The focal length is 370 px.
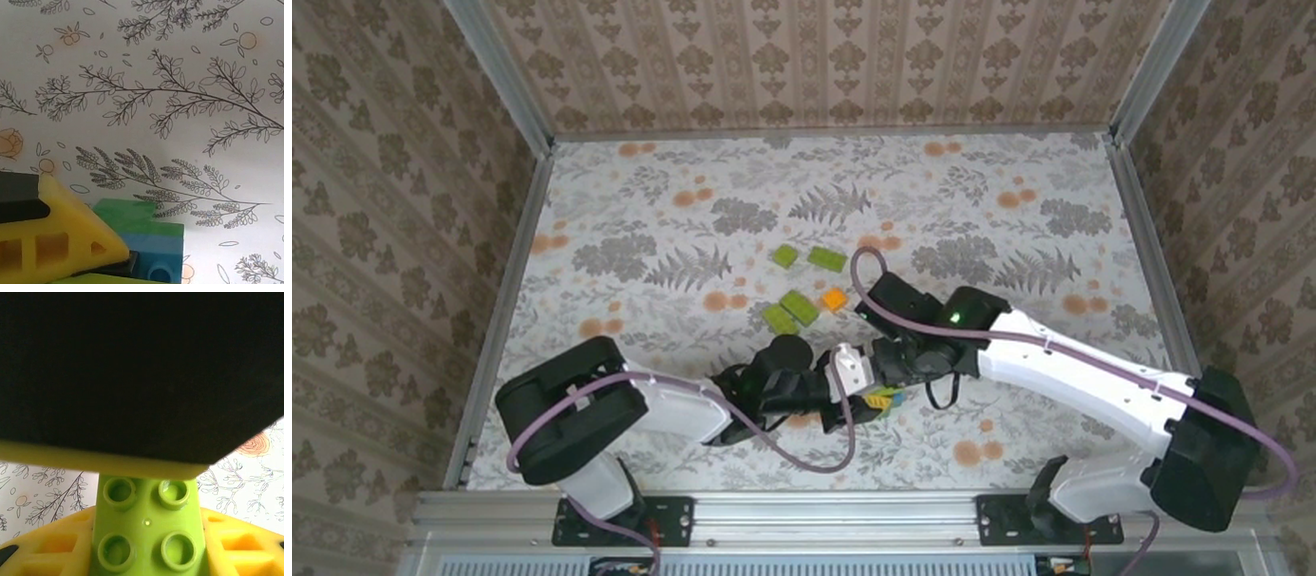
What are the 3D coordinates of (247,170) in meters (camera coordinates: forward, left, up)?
(0.202, -0.058, -0.016)

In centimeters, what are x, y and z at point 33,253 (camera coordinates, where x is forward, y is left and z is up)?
(10.4, 3.0, -3.1)

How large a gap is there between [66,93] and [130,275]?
12.1cm

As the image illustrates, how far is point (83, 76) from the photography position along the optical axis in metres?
0.209

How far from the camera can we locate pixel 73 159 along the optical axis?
0.213 metres

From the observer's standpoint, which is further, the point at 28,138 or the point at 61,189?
the point at 28,138

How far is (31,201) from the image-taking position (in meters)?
0.102

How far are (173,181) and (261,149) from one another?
0.170 feet

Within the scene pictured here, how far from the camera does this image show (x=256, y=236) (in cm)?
20.3

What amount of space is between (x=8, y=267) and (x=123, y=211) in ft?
0.300

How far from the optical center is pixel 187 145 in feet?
0.672

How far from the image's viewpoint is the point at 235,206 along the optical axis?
8.02 inches

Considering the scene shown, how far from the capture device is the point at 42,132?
0.214 meters

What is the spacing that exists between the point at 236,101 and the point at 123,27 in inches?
2.85

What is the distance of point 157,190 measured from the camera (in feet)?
0.685

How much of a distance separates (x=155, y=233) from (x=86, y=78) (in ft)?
0.322

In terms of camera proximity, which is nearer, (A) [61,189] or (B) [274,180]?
(A) [61,189]

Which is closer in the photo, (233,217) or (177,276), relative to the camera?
(177,276)

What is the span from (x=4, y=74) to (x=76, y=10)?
2.12 inches

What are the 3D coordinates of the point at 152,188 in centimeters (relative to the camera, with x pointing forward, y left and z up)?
(20.9, -0.6, -2.6)

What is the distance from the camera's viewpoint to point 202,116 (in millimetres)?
203
